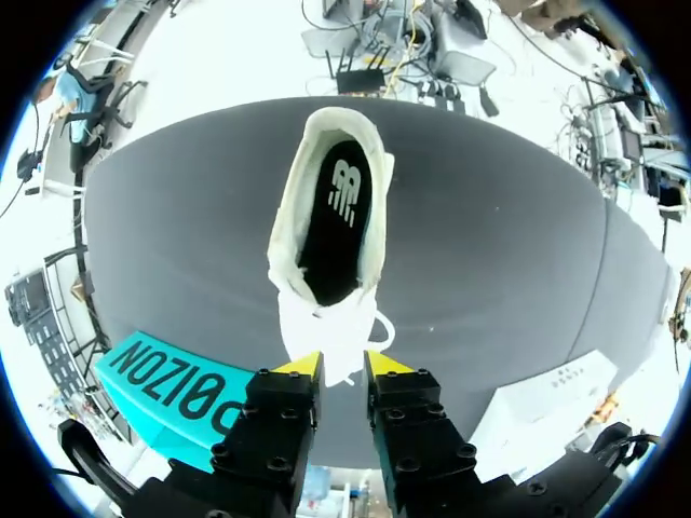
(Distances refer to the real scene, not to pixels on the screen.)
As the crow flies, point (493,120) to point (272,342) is 1.30 metres.
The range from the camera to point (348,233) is 0.21 metres.
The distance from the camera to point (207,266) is 0.28 metres.
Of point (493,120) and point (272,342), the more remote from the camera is point (493,120).
